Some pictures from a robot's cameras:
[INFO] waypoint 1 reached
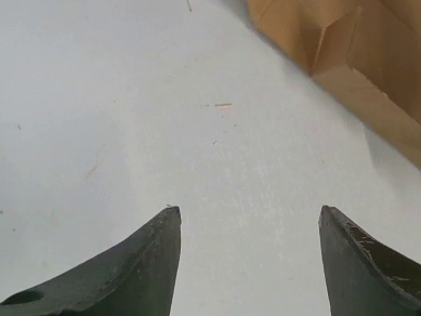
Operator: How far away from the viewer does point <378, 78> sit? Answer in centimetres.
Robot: 30.2
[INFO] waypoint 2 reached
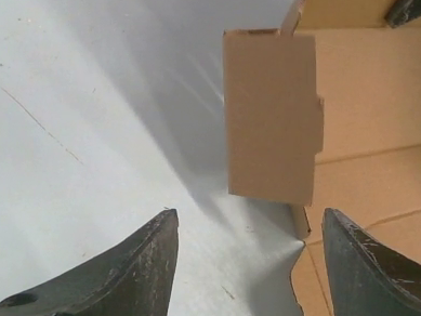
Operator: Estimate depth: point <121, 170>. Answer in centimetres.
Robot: 25.2
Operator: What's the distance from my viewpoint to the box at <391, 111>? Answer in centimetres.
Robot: 30.2
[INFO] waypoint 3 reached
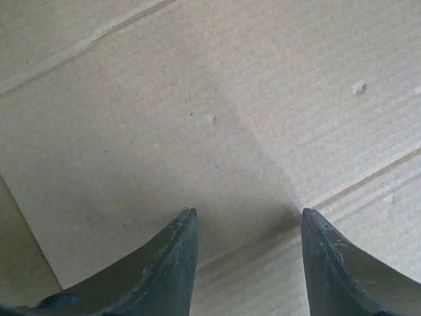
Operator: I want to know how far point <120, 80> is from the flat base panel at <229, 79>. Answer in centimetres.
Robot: 3.9
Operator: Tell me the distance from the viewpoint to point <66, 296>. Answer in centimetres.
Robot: 8.2
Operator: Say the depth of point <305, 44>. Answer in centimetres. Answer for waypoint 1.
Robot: 28.7
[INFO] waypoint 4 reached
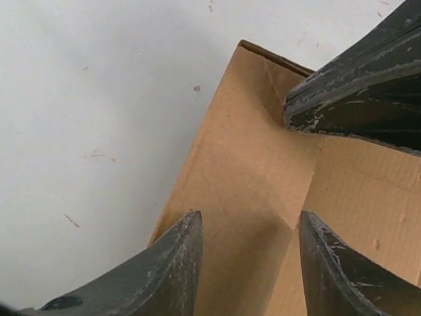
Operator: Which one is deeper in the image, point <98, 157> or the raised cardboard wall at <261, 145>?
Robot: point <98, 157>
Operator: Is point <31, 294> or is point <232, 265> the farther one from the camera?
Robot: point <31, 294>
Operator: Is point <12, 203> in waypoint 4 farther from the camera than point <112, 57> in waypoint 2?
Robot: no
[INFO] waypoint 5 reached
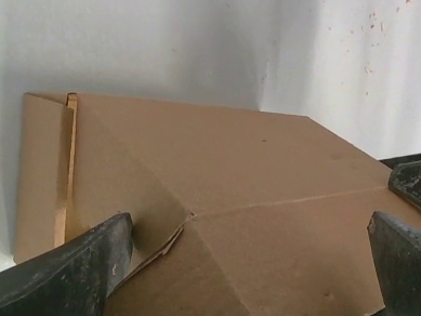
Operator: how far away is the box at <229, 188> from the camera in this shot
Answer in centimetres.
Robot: 15.0
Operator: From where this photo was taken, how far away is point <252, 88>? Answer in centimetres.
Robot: 32.7
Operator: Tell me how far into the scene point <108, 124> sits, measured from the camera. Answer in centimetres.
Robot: 17.1
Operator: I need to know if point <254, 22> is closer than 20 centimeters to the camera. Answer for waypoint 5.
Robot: no
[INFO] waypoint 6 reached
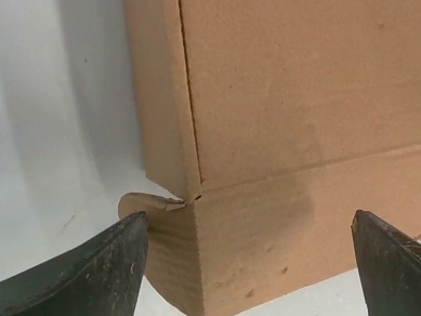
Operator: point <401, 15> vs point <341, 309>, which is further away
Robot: point <341, 309>
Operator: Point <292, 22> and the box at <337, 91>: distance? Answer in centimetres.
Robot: 3.1
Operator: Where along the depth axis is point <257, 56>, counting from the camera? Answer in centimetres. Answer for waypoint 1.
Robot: 27.9
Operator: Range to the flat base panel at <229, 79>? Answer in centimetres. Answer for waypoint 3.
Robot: 15.3
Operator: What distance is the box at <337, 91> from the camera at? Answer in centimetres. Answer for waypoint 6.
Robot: 15.1
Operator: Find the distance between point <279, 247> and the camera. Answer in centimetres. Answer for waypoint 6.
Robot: 14.9
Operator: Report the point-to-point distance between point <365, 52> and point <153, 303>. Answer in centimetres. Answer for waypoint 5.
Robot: 39.0
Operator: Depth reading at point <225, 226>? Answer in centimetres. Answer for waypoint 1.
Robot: 26.6
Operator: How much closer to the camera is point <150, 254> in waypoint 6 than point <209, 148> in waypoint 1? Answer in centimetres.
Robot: 10.6
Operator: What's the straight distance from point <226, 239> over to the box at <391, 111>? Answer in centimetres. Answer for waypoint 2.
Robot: 15.8
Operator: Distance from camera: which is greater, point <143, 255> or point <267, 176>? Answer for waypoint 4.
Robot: point <267, 176>
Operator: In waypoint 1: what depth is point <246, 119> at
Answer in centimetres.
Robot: 27.4
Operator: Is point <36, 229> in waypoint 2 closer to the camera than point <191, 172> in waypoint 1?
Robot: yes
